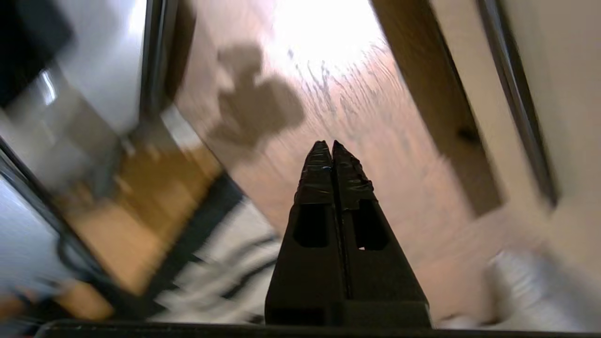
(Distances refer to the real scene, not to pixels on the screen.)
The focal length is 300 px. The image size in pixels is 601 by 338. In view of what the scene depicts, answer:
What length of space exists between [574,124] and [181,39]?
55.3cm

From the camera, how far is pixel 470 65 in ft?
1.41

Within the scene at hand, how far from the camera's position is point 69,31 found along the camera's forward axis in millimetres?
294

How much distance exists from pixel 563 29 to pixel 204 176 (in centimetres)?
56.2

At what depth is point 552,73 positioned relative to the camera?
0.26m

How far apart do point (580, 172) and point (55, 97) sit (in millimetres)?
547

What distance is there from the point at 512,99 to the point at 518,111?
14 mm

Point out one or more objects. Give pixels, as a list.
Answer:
- wooden floor [357,108]

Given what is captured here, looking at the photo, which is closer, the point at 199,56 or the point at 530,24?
the point at 530,24

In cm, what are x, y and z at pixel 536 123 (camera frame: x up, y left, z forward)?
(4.9, -24.7, 31.2)

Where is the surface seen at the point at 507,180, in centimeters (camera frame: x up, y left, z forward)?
(-1.7, -33.0, 47.7)

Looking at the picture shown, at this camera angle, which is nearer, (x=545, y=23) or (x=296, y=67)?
(x=545, y=23)

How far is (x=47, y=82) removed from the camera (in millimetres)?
316

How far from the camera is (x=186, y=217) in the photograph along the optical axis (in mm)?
638

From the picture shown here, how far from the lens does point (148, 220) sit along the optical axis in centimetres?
63.5

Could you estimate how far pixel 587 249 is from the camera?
1.145 ft

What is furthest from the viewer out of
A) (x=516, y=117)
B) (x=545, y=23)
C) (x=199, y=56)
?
(x=199, y=56)

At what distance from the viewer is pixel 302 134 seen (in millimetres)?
596
